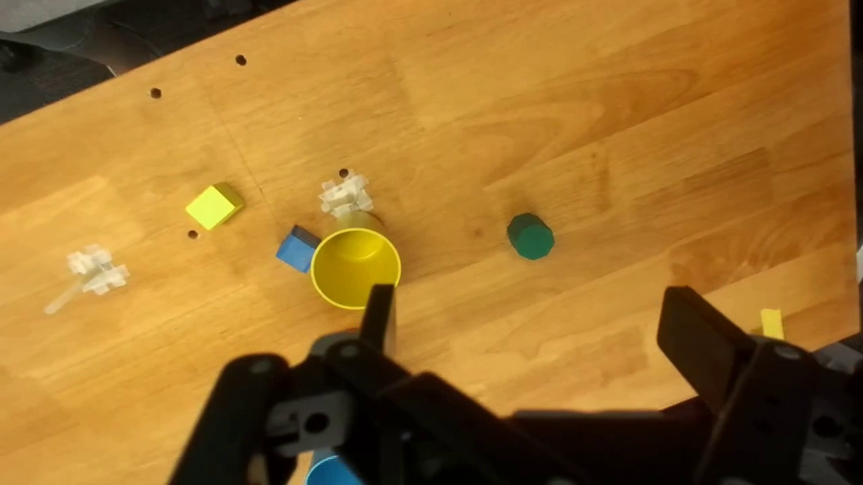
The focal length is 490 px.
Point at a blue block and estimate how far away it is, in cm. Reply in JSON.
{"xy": [296, 250], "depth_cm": 47.4}
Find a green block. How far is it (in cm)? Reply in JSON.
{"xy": [531, 237], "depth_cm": 48.6}
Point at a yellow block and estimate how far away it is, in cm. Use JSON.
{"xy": [213, 206], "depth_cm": 44.9}
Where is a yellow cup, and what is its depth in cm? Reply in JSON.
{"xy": [354, 269], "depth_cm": 49.8}
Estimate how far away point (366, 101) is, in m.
0.46
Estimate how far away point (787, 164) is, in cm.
53.5
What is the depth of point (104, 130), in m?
0.44
